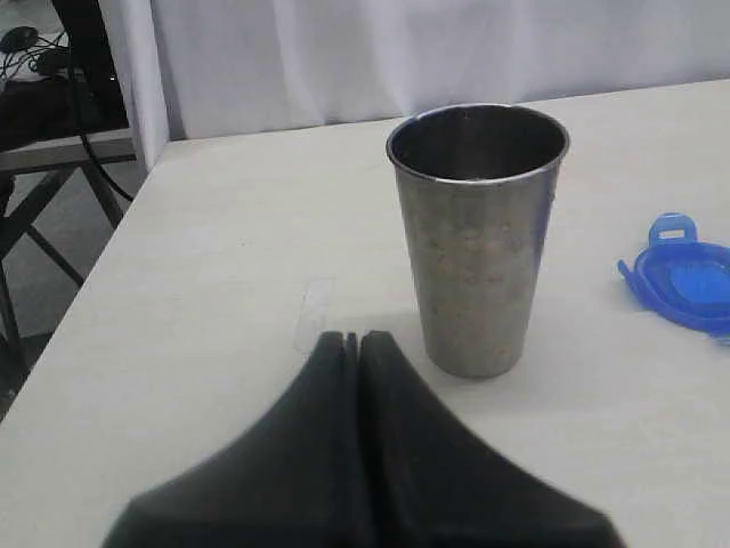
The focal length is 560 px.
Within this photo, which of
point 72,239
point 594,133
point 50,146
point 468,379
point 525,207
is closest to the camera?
point 525,207

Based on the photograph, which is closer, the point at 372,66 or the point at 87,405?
the point at 87,405

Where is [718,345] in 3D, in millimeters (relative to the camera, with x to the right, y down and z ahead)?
(214, 58, 341)

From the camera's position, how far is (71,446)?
33.7 cm

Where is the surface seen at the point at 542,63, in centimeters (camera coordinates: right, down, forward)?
(20.8, -21.5, 65.5)

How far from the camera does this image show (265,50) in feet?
2.082

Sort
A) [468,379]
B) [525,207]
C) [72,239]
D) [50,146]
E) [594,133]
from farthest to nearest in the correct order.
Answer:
[72,239] > [50,146] > [594,133] > [468,379] > [525,207]

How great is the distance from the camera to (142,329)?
417 millimetres

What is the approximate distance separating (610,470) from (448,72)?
1.602ft

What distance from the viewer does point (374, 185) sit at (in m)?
0.550

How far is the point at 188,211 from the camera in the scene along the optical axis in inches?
21.82

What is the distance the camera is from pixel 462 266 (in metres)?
0.281

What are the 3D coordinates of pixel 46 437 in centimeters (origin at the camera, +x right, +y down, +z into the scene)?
(-19.2, 11.5, 34.5)

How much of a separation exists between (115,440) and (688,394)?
0.330 metres

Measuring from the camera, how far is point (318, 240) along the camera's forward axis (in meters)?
0.484

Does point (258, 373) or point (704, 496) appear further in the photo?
point (258, 373)

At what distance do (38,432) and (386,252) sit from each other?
26.7cm

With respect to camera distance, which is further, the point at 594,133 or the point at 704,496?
the point at 594,133

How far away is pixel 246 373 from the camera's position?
14.45 inches

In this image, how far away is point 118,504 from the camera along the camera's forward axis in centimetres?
30.2

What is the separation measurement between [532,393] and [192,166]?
1.519 feet

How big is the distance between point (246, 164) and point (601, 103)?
408 mm

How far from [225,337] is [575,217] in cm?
29.6
